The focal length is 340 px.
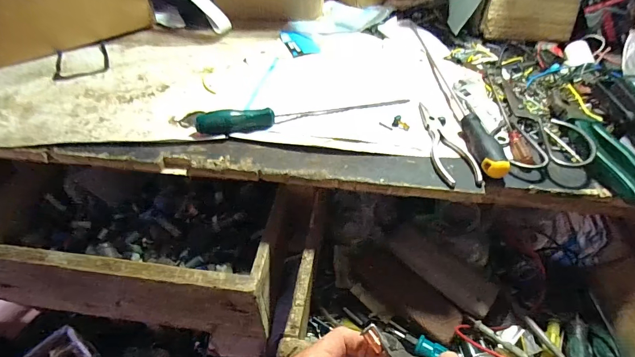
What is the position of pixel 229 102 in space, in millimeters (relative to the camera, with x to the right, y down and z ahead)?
(-125, -108, 476)

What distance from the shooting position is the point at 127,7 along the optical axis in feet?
1.957

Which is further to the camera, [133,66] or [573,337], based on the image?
[133,66]

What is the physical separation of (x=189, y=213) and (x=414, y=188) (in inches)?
12.11

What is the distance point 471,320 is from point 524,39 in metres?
0.463

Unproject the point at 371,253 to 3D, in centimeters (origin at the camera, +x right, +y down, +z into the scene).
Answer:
(7.6, 10.7, 47.6)

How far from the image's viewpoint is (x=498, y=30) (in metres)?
0.567

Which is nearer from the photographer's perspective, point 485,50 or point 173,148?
point 173,148

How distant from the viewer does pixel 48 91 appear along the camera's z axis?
1.620ft

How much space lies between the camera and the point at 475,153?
1.271ft

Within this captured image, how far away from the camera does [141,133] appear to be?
0.425m

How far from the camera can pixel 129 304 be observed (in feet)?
1.360

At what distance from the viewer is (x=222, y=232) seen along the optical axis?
46.0 centimetres

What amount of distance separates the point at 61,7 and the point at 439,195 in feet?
2.149

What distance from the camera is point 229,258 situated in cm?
43.9

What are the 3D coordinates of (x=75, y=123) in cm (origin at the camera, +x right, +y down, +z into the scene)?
(-31.4, -7.2, 43.7)

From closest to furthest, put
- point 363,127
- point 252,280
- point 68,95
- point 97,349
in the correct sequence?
point 252,280 < point 363,127 < point 68,95 < point 97,349

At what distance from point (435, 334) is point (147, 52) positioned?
626 mm

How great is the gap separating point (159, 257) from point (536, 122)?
0.510 meters

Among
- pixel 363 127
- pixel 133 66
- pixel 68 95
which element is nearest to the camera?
pixel 363 127

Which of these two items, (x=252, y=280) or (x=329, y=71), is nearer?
(x=252, y=280)

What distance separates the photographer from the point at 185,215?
47.2 cm

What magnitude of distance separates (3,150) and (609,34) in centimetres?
86.4
